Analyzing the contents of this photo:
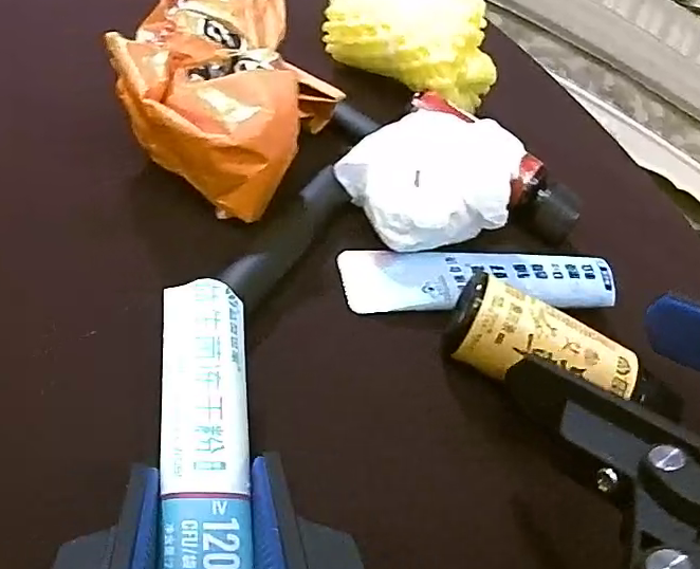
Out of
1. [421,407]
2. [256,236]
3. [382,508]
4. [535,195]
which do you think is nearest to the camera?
[382,508]

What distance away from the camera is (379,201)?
17.8 centimetres

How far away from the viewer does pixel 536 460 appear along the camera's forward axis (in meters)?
0.156

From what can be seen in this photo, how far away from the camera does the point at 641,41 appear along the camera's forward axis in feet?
4.615

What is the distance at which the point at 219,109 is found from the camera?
163 mm

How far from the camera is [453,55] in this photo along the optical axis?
0.757 ft

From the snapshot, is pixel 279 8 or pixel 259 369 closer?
pixel 259 369

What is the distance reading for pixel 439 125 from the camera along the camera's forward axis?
18.6cm

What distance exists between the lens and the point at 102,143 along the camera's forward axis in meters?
0.191

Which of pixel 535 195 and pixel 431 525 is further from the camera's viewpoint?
pixel 535 195

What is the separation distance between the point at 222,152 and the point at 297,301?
0.043 metres

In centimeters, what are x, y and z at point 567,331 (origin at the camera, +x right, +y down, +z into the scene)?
(5.6, 1.1, 15.9)

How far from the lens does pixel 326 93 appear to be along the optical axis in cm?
20.0

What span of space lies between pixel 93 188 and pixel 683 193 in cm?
181.6

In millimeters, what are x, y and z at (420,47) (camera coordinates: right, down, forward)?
(29, -87, 229)

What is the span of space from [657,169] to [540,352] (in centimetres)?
166.3

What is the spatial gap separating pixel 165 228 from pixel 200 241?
0.034 ft

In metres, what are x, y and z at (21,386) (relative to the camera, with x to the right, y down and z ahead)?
(-0.070, 0.022, 0.126)

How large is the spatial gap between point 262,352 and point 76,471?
0.174 feet

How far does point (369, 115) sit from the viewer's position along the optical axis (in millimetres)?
247

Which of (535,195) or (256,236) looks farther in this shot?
(535,195)

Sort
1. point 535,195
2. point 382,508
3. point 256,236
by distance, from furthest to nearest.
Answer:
point 535,195 → point 256,236 → point 382,508

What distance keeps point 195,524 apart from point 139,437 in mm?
33
